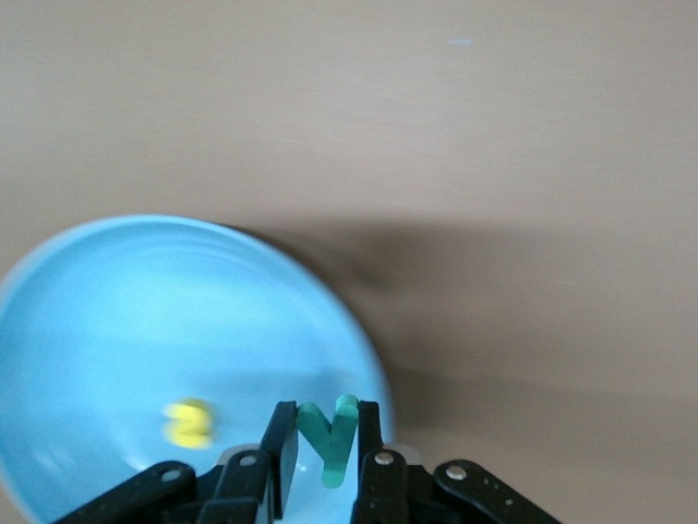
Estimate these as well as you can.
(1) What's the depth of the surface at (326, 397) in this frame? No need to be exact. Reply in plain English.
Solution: Depth: 21 centimeters.
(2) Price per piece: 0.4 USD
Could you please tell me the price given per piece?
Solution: The price given is 0.4 USD per piece.
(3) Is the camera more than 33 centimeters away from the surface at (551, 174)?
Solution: no
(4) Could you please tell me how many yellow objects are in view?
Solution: Just one.
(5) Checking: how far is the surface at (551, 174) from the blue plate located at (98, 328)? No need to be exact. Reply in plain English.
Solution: Close to 23 centimeters.
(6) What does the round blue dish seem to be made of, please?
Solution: It seems to be made of plastic.
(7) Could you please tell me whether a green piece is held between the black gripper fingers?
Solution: Yes, a green piece is held between the gripper fingers.
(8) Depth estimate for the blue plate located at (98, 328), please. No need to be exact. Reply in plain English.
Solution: Close to 21 centimeters.
